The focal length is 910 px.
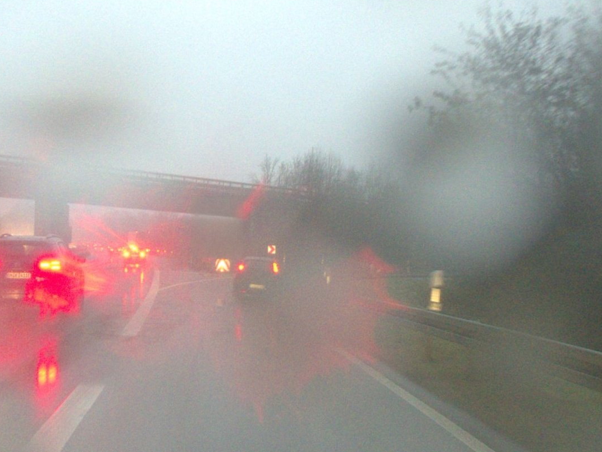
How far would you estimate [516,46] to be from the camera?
26.7m

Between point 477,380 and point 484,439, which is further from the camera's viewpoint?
point 477,380

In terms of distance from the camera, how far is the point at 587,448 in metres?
7.30

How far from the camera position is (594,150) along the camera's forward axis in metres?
27.1

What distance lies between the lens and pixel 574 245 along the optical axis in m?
22.0

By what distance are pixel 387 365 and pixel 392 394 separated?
2.34m

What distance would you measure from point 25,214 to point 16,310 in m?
1.74

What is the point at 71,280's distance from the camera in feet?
55.9

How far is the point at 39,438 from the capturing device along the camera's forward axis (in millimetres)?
6966

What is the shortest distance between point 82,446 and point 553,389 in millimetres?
5456

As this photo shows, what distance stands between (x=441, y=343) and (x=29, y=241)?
26.9ft

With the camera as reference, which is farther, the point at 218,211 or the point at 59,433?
the point at 218,211

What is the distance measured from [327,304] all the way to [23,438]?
18.3 metres

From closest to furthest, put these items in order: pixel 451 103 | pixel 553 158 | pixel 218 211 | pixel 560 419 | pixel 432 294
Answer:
pixel 560 419, pixel 432 294, pixel 553 158, pixel 451 103, pixel 218 211

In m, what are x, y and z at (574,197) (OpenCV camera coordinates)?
(7.92, -0.78, 27.18)

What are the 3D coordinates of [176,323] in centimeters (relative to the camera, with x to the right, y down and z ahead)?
(-707, 527, 5097)

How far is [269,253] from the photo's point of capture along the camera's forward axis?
195 ft

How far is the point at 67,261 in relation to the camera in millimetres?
16968

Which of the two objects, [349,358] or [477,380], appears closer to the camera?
[477,380]

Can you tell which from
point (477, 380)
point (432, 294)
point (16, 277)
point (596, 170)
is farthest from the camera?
point (596, 170)

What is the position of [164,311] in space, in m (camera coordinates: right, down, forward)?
(-7.72, 4.62, 50.95)

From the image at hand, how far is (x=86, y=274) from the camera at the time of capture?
17.1 m

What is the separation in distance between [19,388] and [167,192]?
2298 inches
